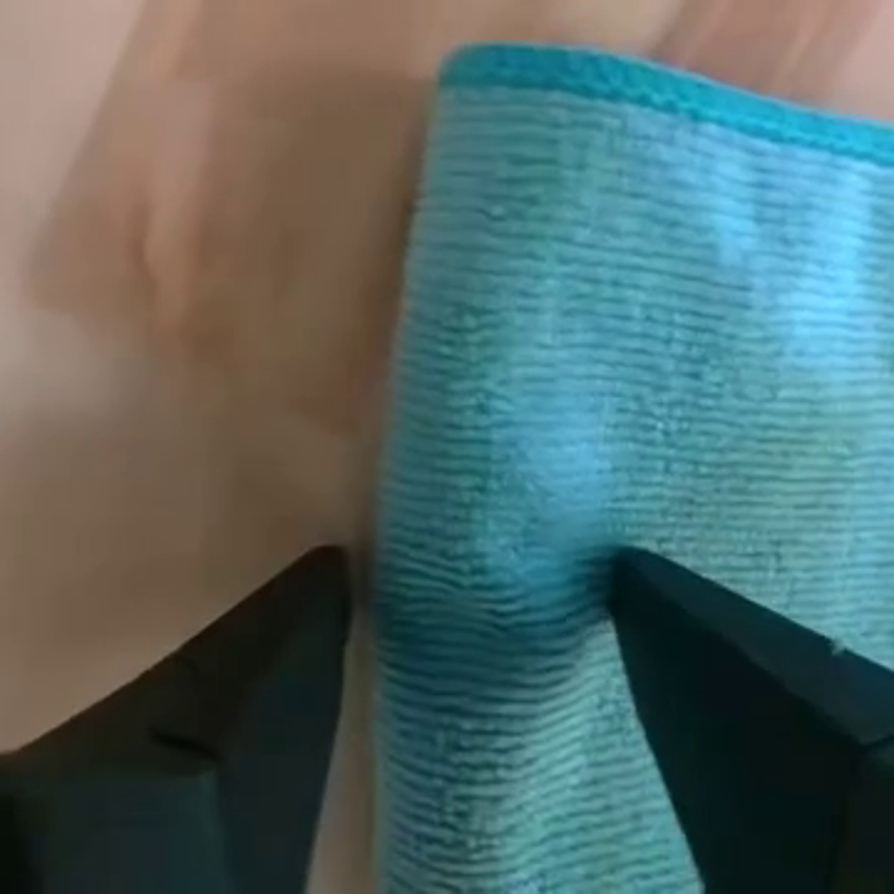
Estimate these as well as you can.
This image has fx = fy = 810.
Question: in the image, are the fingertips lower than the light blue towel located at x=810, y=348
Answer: Yes.

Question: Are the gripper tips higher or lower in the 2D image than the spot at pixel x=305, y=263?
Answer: In the 2D image, the gripper tips appear lower than the spot at pixel x=305, y=263.

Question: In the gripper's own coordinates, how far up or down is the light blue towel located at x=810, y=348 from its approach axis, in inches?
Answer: It's 1.2 in up in the gripper's frame.

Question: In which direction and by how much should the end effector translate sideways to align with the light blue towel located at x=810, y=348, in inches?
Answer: Just about 1.6 in right.

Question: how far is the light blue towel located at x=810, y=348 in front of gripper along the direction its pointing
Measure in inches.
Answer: Roughly 0.3 in.

